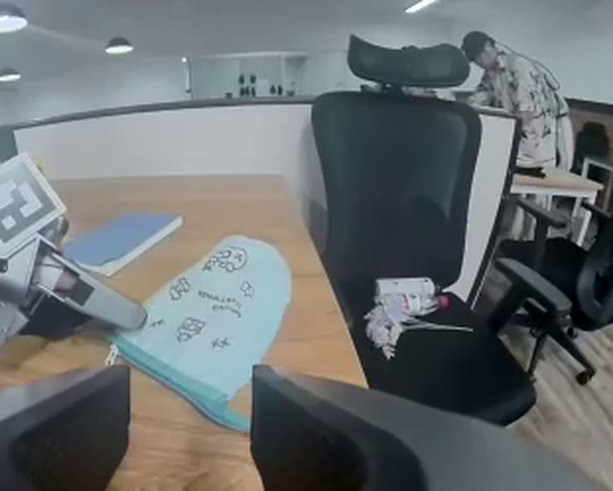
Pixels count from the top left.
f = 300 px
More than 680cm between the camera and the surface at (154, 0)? No
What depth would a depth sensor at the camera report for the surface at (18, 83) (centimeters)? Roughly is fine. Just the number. 319
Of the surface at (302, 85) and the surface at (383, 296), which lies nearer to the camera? surface at (383, 296)
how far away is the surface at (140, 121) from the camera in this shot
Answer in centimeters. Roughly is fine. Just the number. 75
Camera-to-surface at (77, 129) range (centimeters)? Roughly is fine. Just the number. 71
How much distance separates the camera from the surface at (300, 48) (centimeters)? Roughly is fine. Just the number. 478
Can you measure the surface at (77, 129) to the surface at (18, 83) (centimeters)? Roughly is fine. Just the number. 554
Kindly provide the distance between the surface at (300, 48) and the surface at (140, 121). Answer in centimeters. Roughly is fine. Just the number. 509
